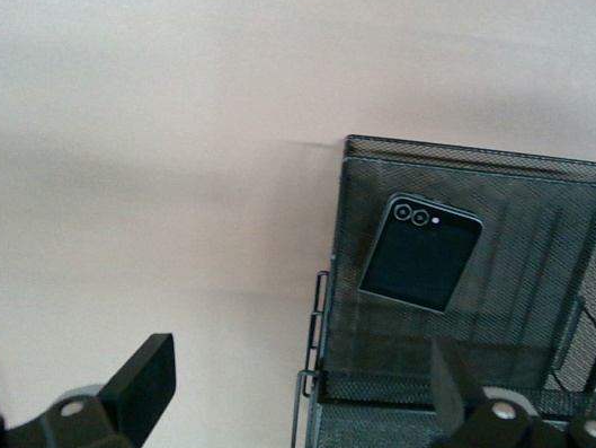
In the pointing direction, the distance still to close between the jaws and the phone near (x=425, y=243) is 155 mm.
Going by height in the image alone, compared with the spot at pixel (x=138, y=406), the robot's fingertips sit higher.
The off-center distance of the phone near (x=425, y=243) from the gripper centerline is 77 mm right.
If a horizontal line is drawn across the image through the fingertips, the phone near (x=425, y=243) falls above it.
